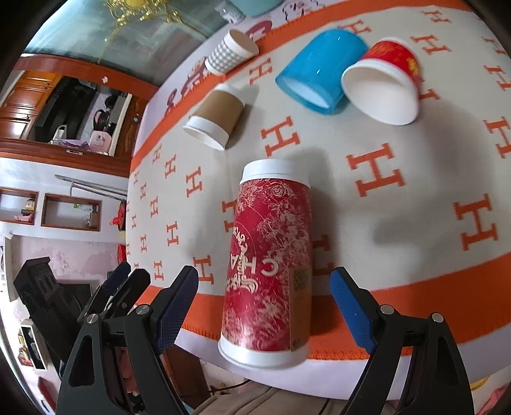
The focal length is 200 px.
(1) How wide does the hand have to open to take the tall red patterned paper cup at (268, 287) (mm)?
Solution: Approximately 68 millimetres
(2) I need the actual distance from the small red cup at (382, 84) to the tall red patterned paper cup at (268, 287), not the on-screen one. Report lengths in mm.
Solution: Approximately 194 millimetres
